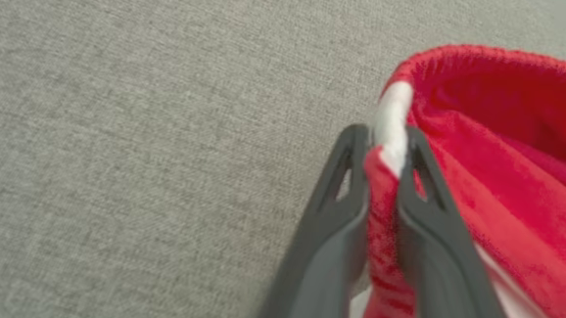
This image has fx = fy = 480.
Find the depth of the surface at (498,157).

5.0 in

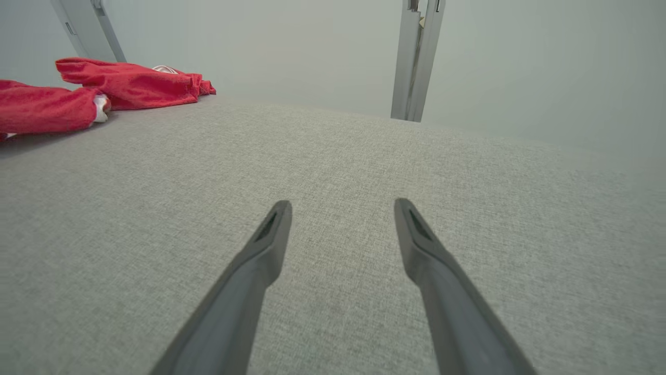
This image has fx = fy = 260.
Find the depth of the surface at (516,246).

6.3 in

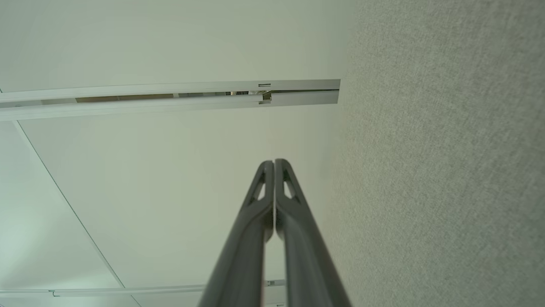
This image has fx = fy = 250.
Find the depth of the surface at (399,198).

9.2 in

